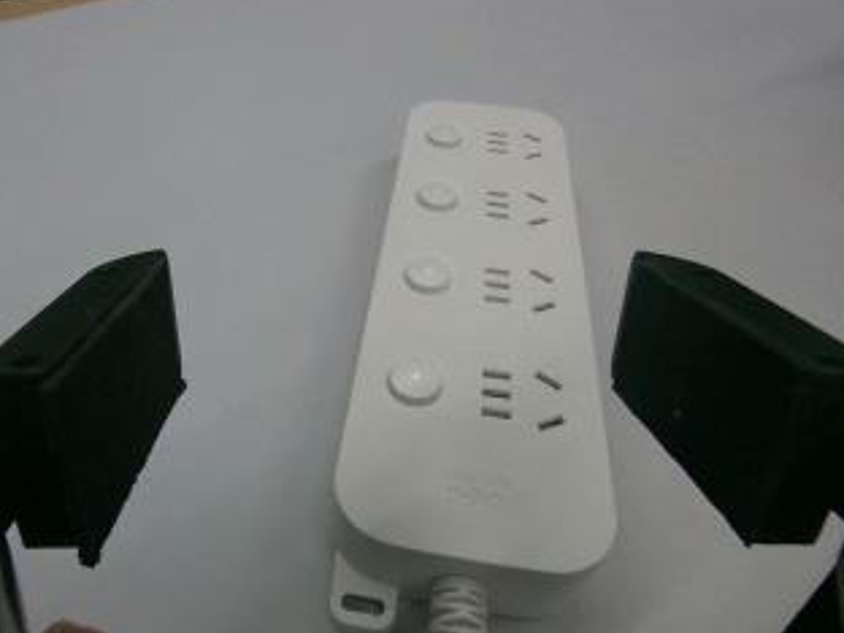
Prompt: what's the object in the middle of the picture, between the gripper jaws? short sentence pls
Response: It's a white power strip.

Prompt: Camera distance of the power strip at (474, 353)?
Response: 16.9 centimeters.

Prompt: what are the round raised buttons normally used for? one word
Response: Switching

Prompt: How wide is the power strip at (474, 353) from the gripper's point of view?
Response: 6.7 centimeters.

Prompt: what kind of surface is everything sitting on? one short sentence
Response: It's a plain, pale, flat surface.

